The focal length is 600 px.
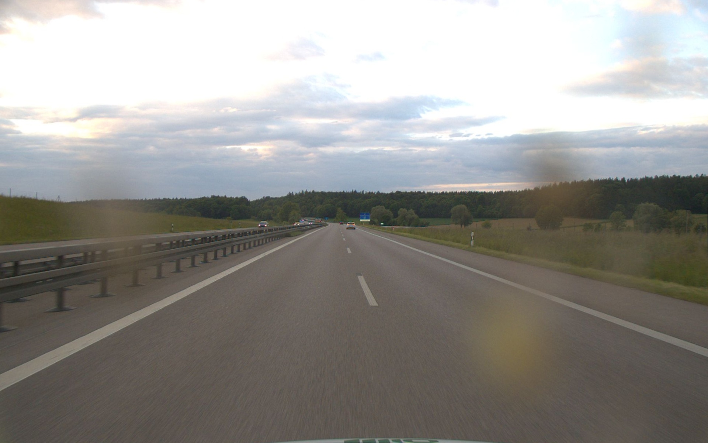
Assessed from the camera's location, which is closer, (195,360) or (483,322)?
(195,360)

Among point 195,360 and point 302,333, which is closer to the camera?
point 195,360

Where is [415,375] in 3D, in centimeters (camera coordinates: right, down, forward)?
(55, 150, 597)

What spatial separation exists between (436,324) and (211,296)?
4911 mm

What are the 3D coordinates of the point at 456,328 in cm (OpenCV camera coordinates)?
(141, 153, 871)

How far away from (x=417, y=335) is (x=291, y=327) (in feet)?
6.05

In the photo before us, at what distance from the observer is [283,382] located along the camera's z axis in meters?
5.66

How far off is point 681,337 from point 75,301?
10582 mm

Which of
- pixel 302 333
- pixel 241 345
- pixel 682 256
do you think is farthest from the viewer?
pixel 682 256

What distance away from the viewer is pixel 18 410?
4.72 m

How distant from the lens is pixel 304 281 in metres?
14.6

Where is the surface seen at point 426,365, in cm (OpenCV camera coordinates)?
(71, 149, 631)

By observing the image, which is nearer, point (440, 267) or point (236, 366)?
point (236, 366)

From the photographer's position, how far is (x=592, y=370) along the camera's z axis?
20.4ft

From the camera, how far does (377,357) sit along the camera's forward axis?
6.68 m

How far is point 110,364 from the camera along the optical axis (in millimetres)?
6187

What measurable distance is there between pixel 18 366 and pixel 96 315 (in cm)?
341

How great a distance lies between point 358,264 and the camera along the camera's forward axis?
817 inches

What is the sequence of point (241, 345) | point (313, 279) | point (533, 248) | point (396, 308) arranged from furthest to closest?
point (533, 248) → point (313, 279) → point (396, 308) → point (241, 345)

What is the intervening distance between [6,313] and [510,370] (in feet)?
28.8

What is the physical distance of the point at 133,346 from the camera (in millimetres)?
7063

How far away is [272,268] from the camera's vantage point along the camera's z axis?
18.7 meters

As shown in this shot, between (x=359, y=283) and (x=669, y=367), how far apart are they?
28.5 feet
